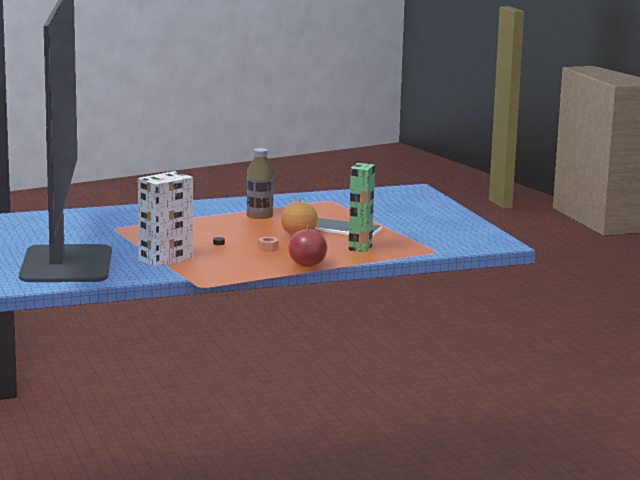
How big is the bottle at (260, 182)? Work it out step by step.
Actual span ≈ 15.4 cm
Edge pixels: (260, 148), (260, 218)
Span in pixels = 218 - 148 = 70 px
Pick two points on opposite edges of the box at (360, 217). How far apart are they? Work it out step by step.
Actual span ≈ 18.2 cm
Edge pixels: (360, 251), (362, 163)
Span in pixels = √((362 - 360)² + (251 - 163)²) = 88 px
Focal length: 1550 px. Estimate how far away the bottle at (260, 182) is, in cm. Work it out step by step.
Depth = focal length × actual span / span in pixels = 1550 × 15.4 / 70 = 341.0 cm
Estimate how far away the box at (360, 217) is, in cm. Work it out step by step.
Depth = focal length × actual span / span in pixels = 1550 × 18.2 / 88 = 320.6 cm
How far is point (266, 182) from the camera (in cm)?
338.1
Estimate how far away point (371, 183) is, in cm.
316.3
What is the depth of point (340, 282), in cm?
544.0
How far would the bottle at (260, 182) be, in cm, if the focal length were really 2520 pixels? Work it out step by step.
Depth = focal length × actual span / span in pixels = 2520 × 15.4 / 70 = 554.4 cm
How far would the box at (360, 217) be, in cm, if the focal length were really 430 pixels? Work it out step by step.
Depth = focal length × actual span / span in pixels = 430 × 18.2 / 88 = 88.9 cm
